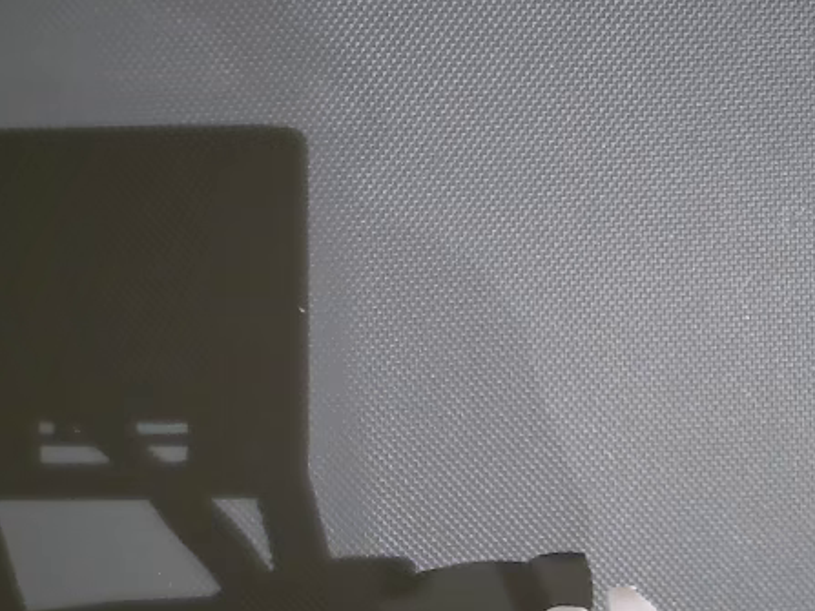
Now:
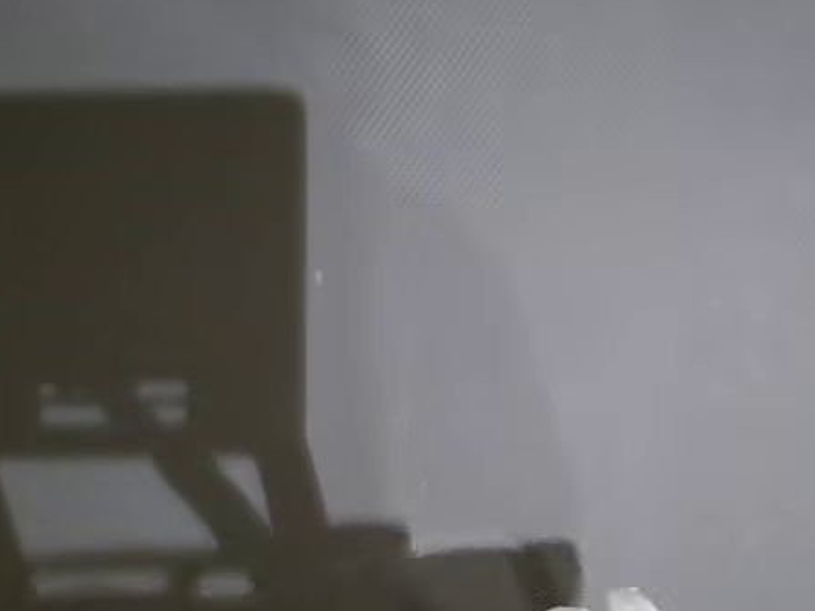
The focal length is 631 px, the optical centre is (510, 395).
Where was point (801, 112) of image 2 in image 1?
[795, 134]
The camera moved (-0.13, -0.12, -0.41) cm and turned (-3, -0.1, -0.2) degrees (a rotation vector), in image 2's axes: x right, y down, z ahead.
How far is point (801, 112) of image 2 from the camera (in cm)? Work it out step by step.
Match in image 1: (795, 134)
Lens distortion: small
With the camera's turn undone = (795, 134) rotated by (3, 0.1, 0.2) degrees = (804, 95)
Shift in y = 95 − 112 = -17 px
Pixels from centre = 95 − 395 = -300 px
Depth = (focal length × move down − pixels from centre × move ahead) / shift = (631 × (-0.12) − (-300) × (-0.41)) / (-17) = (-75.72 − 123) / (-17) = -198.72 / (-17) = 11.7 cm
